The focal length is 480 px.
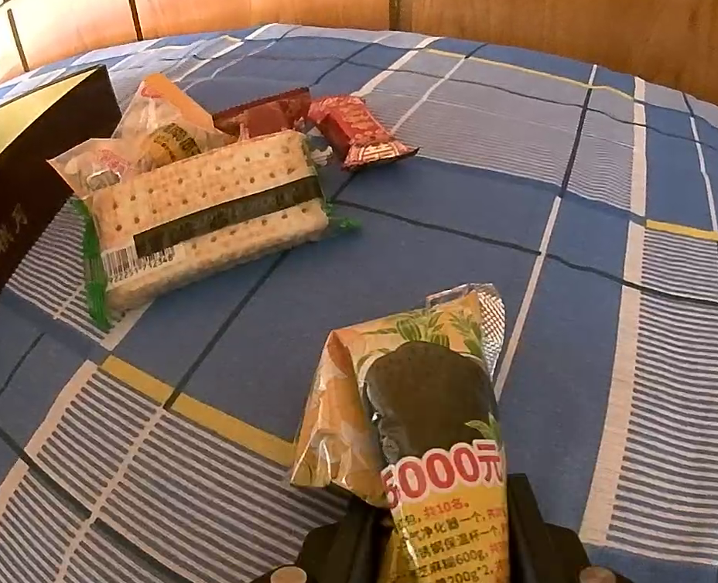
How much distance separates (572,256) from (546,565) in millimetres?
135

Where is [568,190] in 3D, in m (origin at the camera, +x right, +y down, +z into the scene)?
(0.097, -0.051, 0.207)

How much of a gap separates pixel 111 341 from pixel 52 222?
4.62 inches

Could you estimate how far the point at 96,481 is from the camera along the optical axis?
12.4 cm

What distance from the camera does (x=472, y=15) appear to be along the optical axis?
1.268 ft

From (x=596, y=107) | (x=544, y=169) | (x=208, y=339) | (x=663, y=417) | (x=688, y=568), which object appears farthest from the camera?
(x=596, y=107)

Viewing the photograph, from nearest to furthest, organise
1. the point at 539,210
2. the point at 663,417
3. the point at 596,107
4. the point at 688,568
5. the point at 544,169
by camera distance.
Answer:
the point at 688,568
the point at 663,417
the point at 539,210
the point at 544,169
the point at 596,107

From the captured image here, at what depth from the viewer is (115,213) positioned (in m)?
0.17

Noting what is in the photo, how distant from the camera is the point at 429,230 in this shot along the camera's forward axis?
19.1cm

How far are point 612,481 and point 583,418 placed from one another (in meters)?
0.02

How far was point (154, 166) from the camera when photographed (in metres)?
0.20

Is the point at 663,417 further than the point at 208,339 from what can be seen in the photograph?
No

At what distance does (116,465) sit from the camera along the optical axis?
0.13 m

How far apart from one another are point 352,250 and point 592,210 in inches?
4.33

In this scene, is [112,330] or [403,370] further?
[112,330]

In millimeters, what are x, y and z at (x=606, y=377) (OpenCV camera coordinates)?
(79, 26, 136)

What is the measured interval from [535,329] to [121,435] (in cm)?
14.3

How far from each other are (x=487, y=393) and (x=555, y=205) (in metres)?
0.13

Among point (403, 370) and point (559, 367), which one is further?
point (559, 367)

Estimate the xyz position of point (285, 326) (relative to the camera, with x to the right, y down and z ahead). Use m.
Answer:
(-0.025, 0.012, 0.161)

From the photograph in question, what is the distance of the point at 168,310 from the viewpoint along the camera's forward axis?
17.2 cm

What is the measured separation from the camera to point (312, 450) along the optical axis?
0.337 feet

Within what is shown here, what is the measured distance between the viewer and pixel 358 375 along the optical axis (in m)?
0.10
